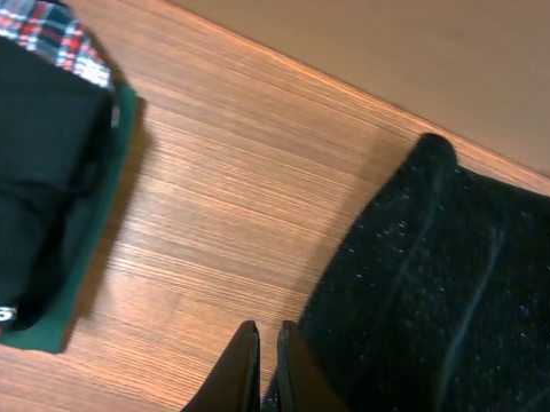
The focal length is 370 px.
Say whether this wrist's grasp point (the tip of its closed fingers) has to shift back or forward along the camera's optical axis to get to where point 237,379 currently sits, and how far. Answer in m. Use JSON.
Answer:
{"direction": "back", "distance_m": 0.031}

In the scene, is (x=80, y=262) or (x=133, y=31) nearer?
(x=80, y=262)

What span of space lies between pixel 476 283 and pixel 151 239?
0.36 m

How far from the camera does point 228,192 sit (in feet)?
1.27

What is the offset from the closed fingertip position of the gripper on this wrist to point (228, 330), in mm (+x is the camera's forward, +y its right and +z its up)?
(273, -45, -90)

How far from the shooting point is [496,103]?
368 millimetres

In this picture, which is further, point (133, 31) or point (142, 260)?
point (133, 31)

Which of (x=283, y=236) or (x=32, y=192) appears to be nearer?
(x=32, y=192)

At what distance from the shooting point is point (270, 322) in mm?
377

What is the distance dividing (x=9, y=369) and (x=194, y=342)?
16.2cm

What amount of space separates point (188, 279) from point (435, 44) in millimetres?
314

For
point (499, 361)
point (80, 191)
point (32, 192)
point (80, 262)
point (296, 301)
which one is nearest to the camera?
point (32, 192)

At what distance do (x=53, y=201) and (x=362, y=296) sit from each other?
302 millimetres

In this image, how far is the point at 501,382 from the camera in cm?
40.9

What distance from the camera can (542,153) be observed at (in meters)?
0.42

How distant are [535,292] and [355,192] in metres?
0.24

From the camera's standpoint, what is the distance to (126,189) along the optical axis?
367 mm

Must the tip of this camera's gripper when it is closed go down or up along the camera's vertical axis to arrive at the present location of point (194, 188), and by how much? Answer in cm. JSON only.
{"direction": "up", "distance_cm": 5.2}

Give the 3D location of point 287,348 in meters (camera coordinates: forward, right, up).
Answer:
(0.076, 0.002, -0.029)

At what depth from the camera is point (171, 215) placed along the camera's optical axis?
0.37 meters

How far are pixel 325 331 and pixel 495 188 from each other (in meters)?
0.27

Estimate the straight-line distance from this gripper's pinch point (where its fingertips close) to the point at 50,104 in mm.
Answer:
266

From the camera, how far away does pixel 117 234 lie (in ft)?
1.18

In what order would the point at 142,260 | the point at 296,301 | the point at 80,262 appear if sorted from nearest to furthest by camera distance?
1. the point at 80,262
2. the point at 142,260
3. the point at 296,301

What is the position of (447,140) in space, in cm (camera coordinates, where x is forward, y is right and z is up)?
(43.7, 20.2, 7.7)

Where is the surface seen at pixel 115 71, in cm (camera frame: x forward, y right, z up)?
(38.0, -16.5, 13.9)

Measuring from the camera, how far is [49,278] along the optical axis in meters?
0.28
